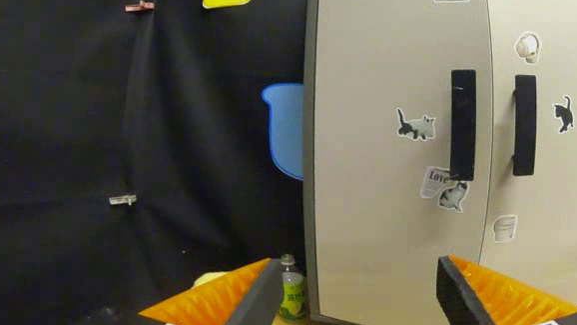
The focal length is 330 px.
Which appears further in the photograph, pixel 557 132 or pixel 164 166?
pixel 164 166

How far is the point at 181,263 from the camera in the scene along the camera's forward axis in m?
1.075

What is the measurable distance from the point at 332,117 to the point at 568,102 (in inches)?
13.51

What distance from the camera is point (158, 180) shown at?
1.016 m

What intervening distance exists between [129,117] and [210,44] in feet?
1.272

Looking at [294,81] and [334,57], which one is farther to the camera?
[294,81]

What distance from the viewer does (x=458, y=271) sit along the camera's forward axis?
0.117 meters

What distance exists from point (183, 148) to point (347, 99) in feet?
2.292

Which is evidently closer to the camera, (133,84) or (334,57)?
(334,57)

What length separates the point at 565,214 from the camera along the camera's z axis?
32.8 centimetres

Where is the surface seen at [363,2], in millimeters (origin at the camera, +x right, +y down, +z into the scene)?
(98, -252, 384)

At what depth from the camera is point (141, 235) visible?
1.034 metres

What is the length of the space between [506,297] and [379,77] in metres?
0.357

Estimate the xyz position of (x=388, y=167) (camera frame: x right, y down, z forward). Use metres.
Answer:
(0.130, 0.009, 0.402)

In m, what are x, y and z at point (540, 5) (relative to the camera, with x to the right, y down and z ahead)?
(0.350, -0.244, 0.292)

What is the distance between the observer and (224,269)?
3.389 feet

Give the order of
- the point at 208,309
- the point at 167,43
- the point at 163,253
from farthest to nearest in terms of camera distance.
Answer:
the point at 163,253 → the point at 167,43 → the point at 208,309

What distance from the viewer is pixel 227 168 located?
3.090 feet

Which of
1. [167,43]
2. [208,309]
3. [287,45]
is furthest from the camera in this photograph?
[167,43]

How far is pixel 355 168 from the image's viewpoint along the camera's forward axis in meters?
0.428

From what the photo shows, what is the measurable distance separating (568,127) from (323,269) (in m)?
0.441

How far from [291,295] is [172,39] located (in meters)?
0.907

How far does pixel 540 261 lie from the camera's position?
350 millimetres
